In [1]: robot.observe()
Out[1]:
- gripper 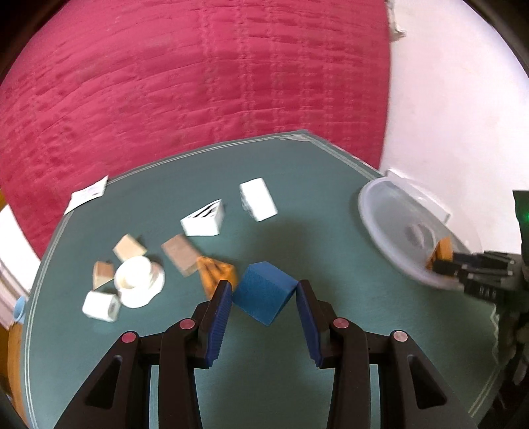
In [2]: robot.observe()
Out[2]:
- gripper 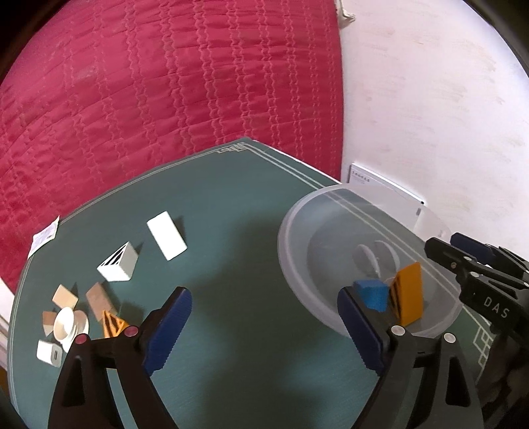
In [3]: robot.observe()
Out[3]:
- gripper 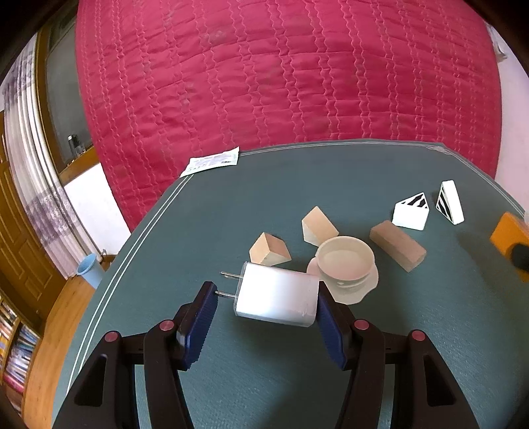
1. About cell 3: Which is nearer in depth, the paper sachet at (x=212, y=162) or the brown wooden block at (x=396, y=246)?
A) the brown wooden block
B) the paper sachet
A
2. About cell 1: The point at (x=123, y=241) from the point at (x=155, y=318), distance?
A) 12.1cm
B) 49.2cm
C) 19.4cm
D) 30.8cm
A
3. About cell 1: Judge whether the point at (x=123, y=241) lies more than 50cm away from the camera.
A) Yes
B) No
B
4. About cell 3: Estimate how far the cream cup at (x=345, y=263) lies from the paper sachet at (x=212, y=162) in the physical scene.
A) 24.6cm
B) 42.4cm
B
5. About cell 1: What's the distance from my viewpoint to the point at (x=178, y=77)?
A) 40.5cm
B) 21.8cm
A
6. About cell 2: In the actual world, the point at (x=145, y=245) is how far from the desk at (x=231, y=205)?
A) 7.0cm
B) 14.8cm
B
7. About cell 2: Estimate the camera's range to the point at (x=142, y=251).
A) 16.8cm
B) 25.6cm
B
